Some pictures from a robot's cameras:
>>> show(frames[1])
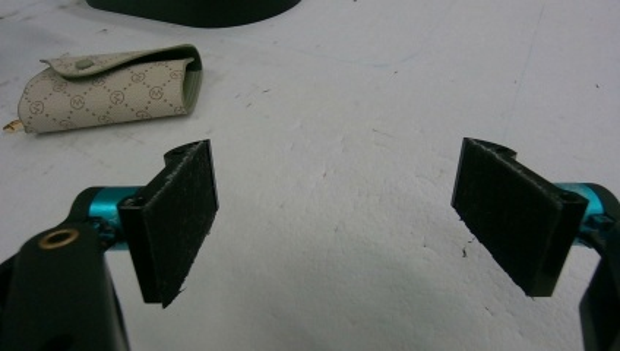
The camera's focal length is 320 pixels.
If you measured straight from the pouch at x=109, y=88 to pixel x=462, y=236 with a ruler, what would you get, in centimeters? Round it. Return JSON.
{"result_cm": 21}
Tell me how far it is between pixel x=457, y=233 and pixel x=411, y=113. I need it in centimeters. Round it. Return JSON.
{"result_cm": 8}
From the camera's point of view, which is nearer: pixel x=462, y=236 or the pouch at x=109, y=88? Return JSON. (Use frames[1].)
{"result": "pixel x=462, y=236"}
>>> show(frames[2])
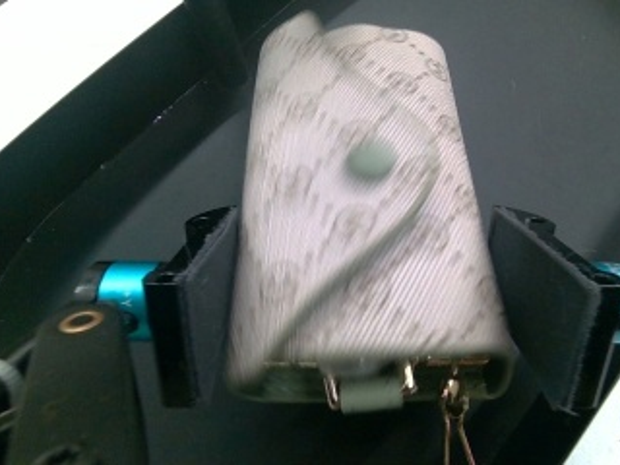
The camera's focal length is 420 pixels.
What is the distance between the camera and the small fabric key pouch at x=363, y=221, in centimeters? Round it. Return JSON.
{"result_cm": 7}
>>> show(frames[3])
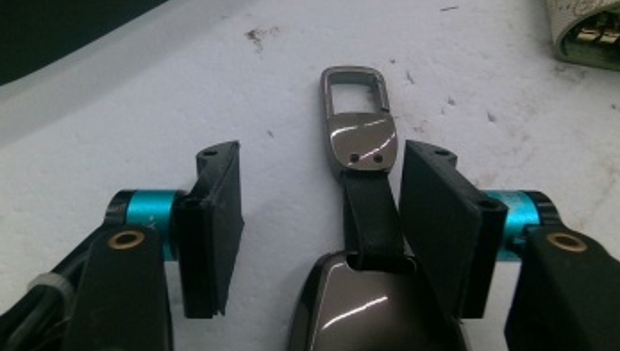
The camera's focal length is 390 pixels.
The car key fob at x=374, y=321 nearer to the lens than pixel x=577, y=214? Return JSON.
{"result": true}
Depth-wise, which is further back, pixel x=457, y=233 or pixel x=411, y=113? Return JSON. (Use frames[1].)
{"result": "pixel x=411, y=113"}
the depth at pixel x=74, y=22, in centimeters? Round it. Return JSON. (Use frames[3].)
{"result_cm": 12}
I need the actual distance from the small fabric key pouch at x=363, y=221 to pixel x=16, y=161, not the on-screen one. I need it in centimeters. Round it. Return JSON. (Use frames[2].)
{"result_cm": 11}
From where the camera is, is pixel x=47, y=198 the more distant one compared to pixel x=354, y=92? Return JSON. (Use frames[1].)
{"result": false}
